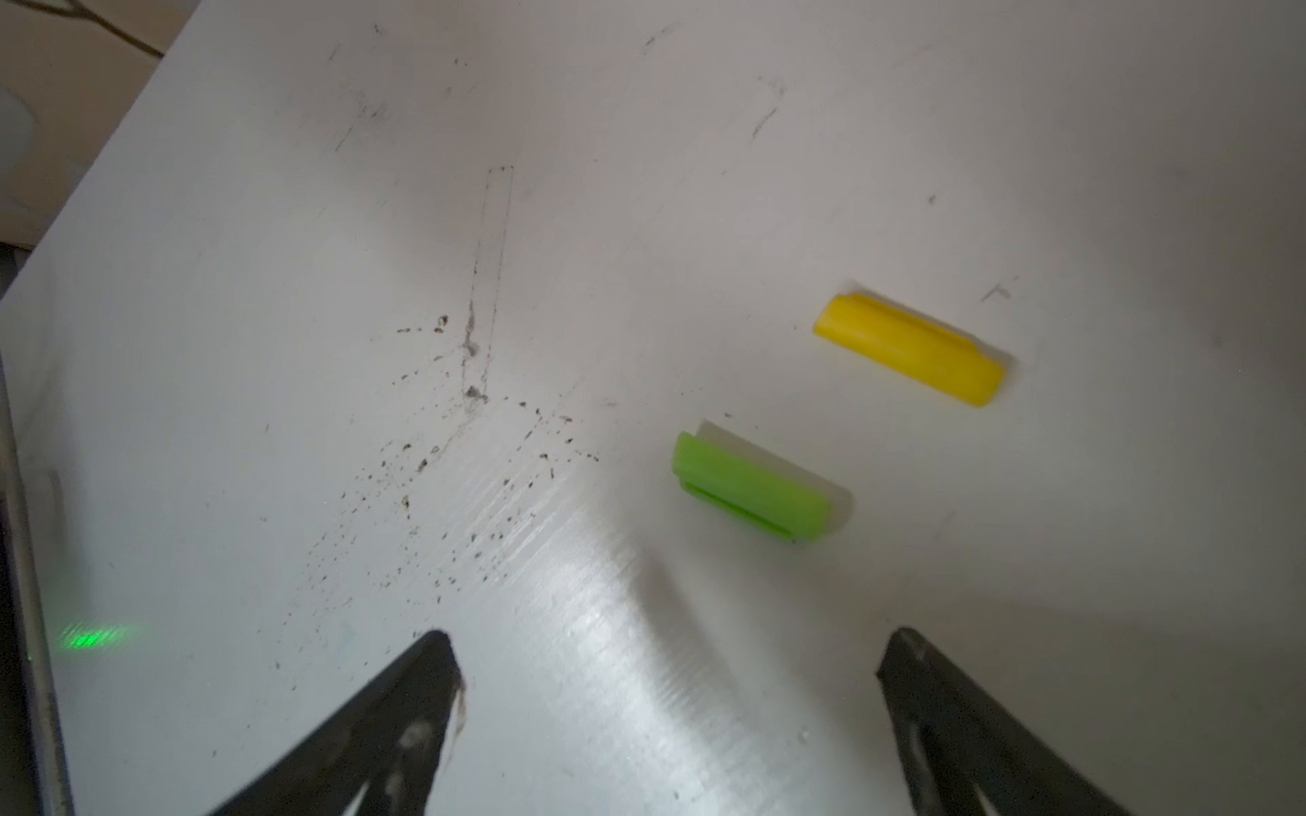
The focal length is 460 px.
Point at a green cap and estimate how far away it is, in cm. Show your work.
Pixel: (786, 508)
Endpoints: (673, 456), (825, 526)
Size in pixels = √((825 - 673)² + (526 - 456)²) = 167 px
Real size ≈ 4.2 cm
Distance = focal length × real size / size in pixels = 460 × 4.2 / 167 = 11.6 cm
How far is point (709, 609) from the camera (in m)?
0.125
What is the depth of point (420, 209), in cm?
18.8
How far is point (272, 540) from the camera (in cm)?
18.6
